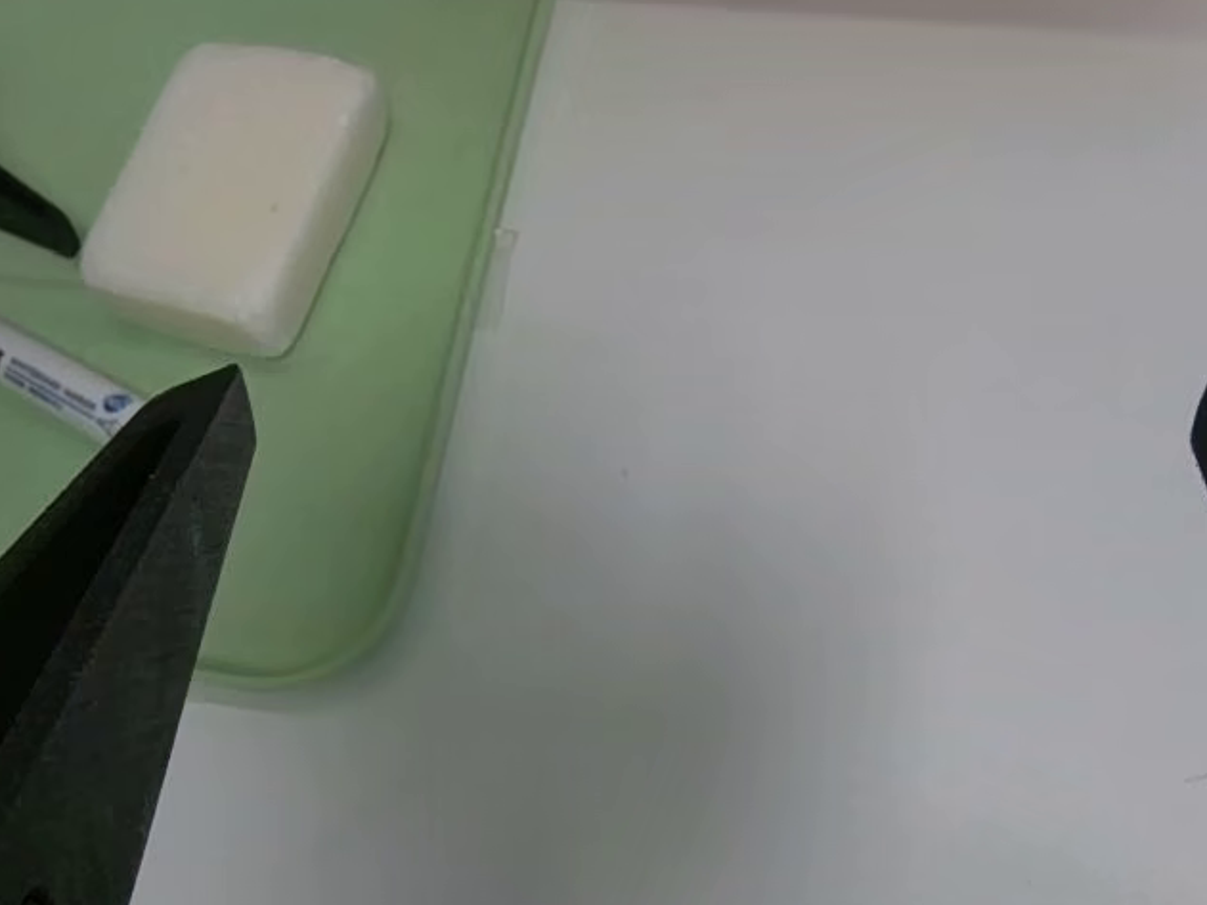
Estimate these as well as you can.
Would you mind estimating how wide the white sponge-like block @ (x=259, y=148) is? 6.1 centimeters
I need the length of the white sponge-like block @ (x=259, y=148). 8.7 centimeters
